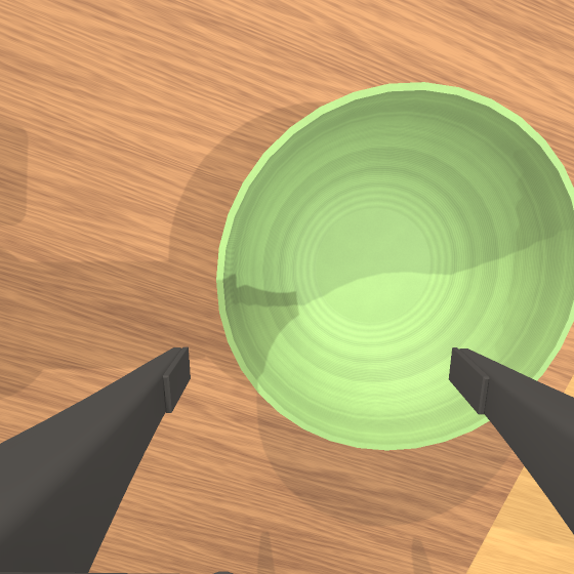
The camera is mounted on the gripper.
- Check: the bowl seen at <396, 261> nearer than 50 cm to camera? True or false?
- True
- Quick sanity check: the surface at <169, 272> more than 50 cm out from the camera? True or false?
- False
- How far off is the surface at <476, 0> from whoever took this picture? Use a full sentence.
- In camera coordinates, the surface at <476, 0> has a depth of 19.8 cm.
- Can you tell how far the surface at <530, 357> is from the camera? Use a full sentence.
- Measured from the camera, the surface at <530, 357> is 18.8 cm away.
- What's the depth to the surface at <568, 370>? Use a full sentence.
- The depth of the surface at <568, 370> is 24.5 cm.
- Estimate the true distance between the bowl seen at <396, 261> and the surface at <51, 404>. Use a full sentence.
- The segment joining the bowl seen at <396, 261> and the surface at <51, 404> has a length of 23.4 cm.
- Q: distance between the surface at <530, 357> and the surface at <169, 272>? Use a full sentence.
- Taking depth into account, the surface at <530, 357> and the surface at <169, 272> are 20.2 cm apart.
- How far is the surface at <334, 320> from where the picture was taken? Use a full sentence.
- The estimated depth of the surface at <334, 320> from the camera is 22.7 cm.
